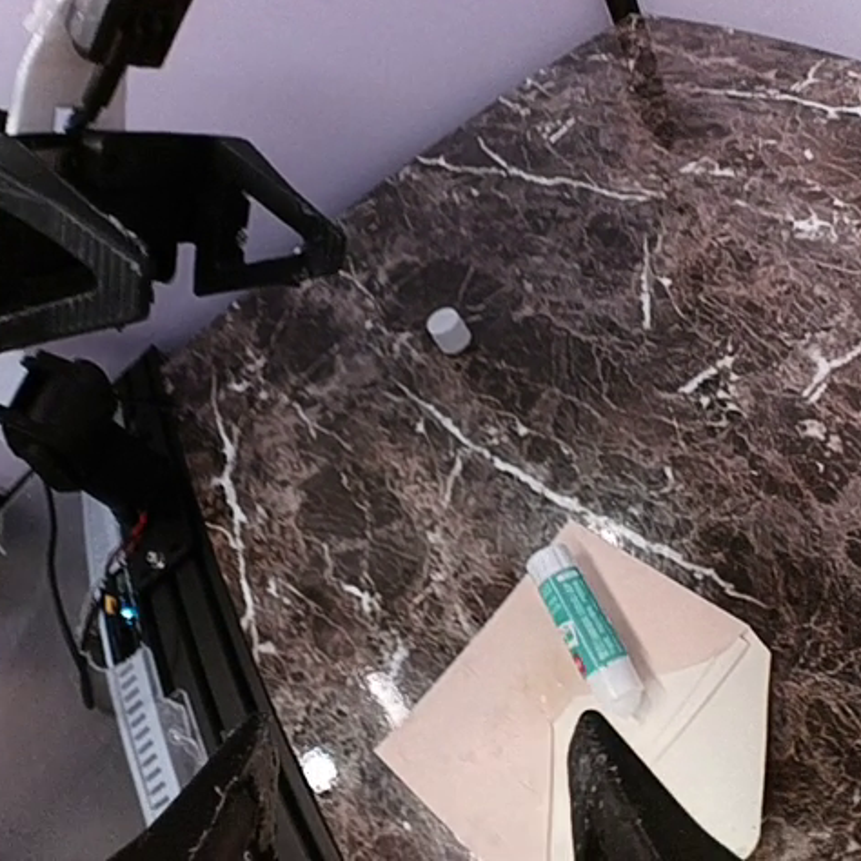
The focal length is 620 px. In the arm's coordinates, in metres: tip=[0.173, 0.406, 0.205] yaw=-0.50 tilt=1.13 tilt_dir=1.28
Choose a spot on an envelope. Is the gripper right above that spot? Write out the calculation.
Envelope: pixel (480, 747)
Spot straight below the gripper: (604, 785)
Offset right in the picture ≈ -0.058 m
Offset up in the picture ≈ 0.025 m
Picture right, in the arm's axes = (cos(yaw), sin(yaw)) = (cos(-0.50), sin(-0.50)) = (0.878, -0.479)
Picture up, in the arm's axes = (-sin(yaw), cos(yaw)) = (0.479, 0.878)
Move = offset right × picture right + offset up × picture up = -0.058 × (0.878, -0.479) + 0.025 × (0.479, 0.878) = (-0.039, 0.050) m
Target = tip + move = (0.173, 0.406) + (-0.039, 0.050) = (0.134, 0.456) m
Distance to move = √((-0.039)² + 0.050²) = 0.063 m
Lined up (within 0.02 m)? 0.063 ≥ 0.02, so no
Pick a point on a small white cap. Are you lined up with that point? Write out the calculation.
Small white cap: pixel (447, 329)
Spot straight below the gripper: (604, 785)
Offset right in the picture ≈ -0.060 m
Offset up in the picture ≈ 0.286 m
Picture right, in the arm's axes = (cos(yaw), sin(yaw)) = (cos(-0.50), sin(-0.50)) = (0.878, -0.479)
Picture up, in the arm's axes = (-sin(yaw), cos(yaw)) = (0.479, 0.878)
Move = offset right × picture right + offset up × picture up = -0.060 × (0.878, -0.479) + 0.286 × (0.479, 0.878) = (0.084, 0.280) m
Target = tip + move = (0.173, 0.406) + (0.084, 0.280) = (0.257, 0.686) m
Distance to move = √(0.084² + 0.280²) = 0.292 m
Lined up (within 0.02 m)? 0.292 ≥ 0.02, so no
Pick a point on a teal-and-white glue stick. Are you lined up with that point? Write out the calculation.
Teal-and-white glue stick: pixel (605, 665)
Spot straight below the gripper: (604, 785)
Offset right in the picture ≈ 0.007 m
Offset up in the picture ≈ 0.053 m
Picture right, in the arm's axes = (cos(yaw), sin(yaw)) = (cos(-0.50), sin(-0.50)) = (0.878, -0.479)
Picture up, in the arm's axes = (-sin(yaw), cos(yaw)) = (0.479, 0.878)
Move = offset right × picture right + offset up × picture up = 0.007 × (0.878, -0.479) + 0.053 × (0.479, 0.878) = (0.032, 0.043) m
Target = tip + move = (0.173, 0.406) + (0.032, 0.043) = (0.205, 0.449) m
Distance to move = √(0.032² + 0.043²) = 0.054 m
Lined up (within 0.02 m)? 0.054 ≥ 0.02, so no
